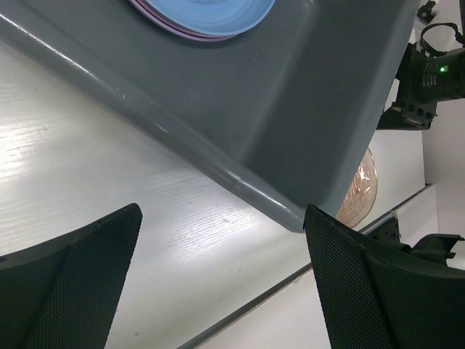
**Question:** Check: the blue plate near (212, 17) lies to the left of the end effector? Yes or no?
**Answer:** yes

**Question:** gripper pushed 0.5m where it points... still short of the blue plate near (212, 17)? Yes or no?
**Answer:** no

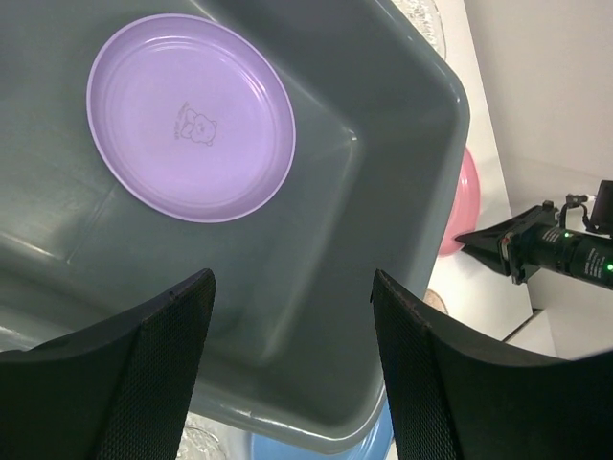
**Question:** Check: the blue plate near (261, 446) lies to the left of the end effector? Yes or no?
**Answer:** yes

